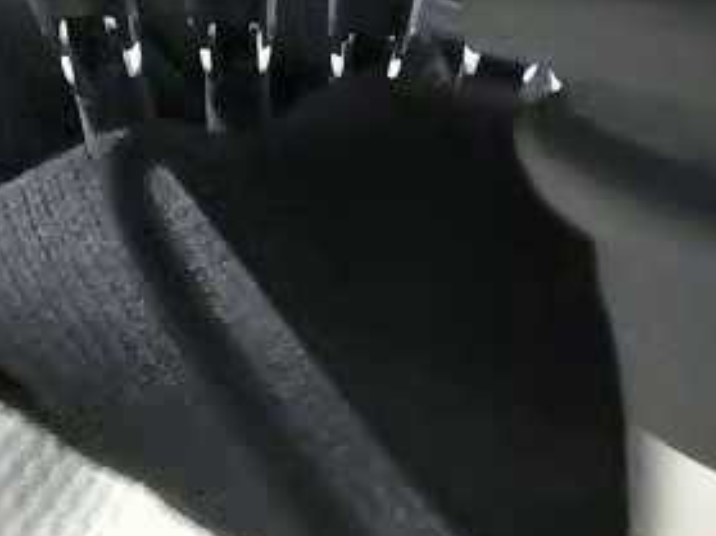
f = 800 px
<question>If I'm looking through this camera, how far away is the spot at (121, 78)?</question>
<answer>I'd say 124 millimetres.</answer>
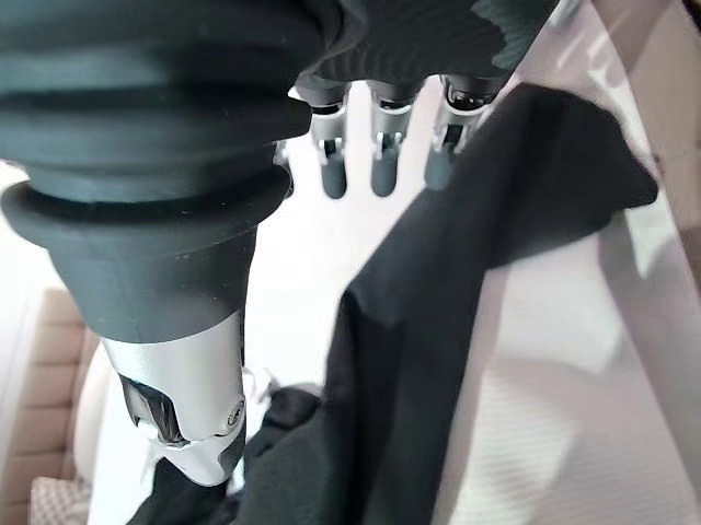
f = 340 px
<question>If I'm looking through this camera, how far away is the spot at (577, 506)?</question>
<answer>I'd say 184 millimetres.</answer>
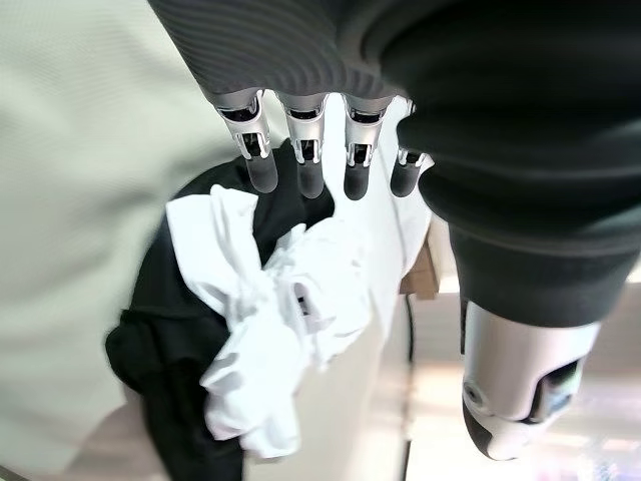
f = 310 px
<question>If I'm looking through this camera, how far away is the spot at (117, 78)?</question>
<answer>I'd say 261 millimetres.</answer>
